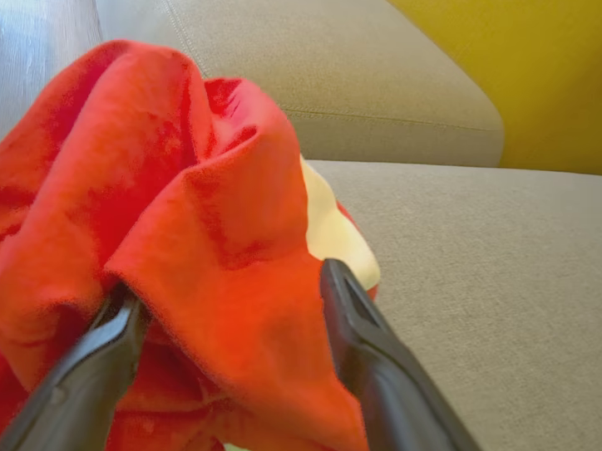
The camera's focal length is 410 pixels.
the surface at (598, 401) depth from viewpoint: 244 mm.
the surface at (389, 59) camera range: 519 mm.
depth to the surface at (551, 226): 367 mm.
